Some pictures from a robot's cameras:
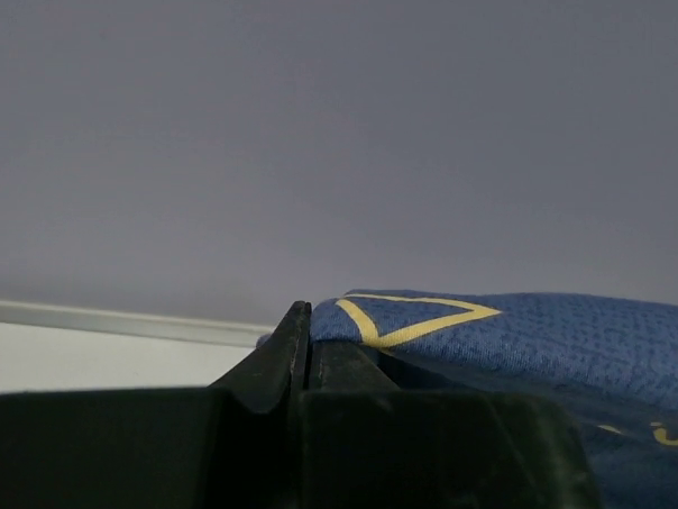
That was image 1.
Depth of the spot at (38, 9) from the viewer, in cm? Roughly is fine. About 30 cm from the camera.
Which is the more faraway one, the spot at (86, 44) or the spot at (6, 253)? That's the spot at (6, 253).
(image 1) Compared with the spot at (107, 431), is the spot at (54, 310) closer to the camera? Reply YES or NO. NO
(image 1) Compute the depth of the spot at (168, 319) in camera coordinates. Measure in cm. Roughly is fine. 56 cm, roughly.
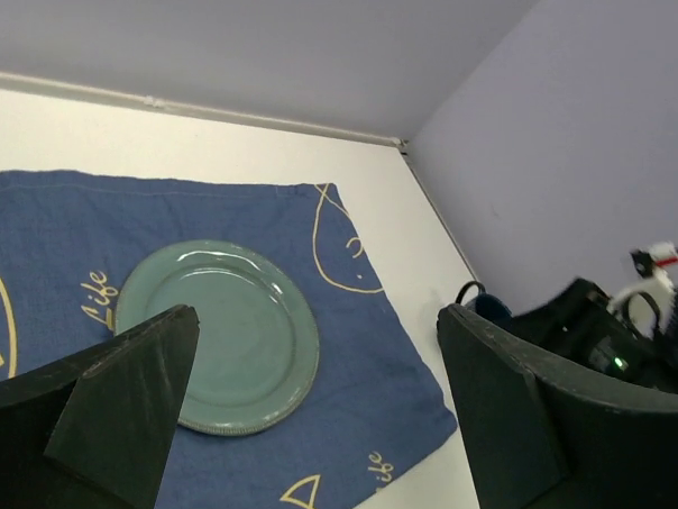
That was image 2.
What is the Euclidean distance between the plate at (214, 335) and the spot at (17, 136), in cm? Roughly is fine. They're about 30 cm apart.
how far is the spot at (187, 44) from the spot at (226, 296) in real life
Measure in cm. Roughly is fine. I get 34 cm.
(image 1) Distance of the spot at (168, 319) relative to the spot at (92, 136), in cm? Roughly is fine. The distance is about 27 cm.
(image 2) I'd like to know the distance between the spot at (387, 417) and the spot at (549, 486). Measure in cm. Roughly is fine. It's about 48 cm.
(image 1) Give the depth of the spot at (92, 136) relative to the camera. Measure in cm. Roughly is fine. 37 cm from the camera.
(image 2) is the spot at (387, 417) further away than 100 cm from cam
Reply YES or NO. NO
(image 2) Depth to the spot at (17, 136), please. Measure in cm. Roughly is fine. The spot at (17, 136) sits about 47 cm away.
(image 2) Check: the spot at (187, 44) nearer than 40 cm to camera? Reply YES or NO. NO
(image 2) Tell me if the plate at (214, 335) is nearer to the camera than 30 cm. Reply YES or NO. NO
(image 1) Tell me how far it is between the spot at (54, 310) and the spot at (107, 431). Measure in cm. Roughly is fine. Roughly 62 cm.
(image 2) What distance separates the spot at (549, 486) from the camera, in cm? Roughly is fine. It's about 8 cm away.
